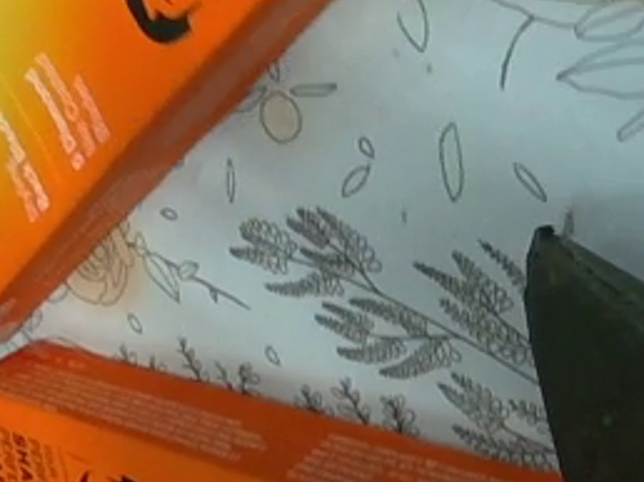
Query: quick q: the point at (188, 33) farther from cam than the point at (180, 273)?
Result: no
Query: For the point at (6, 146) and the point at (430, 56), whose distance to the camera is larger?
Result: Of the point at (6, 146) and the point at (430, 56), the more distant from the viewpoint is the point at (6, 146).
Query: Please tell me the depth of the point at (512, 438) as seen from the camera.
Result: The point at (512, 438) has a depth from the camera of 6.8 inches.
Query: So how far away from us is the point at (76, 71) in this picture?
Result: From where the picture was taken, the point at (76, 71) is about 6.8 inches away.
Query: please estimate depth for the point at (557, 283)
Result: The point at (557, 283) is at a depth of 5.4 inches.
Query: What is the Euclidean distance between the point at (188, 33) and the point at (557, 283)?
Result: A straight line from the point at (188, 33) to the point at (557, 283) would be 2.7 inches long.
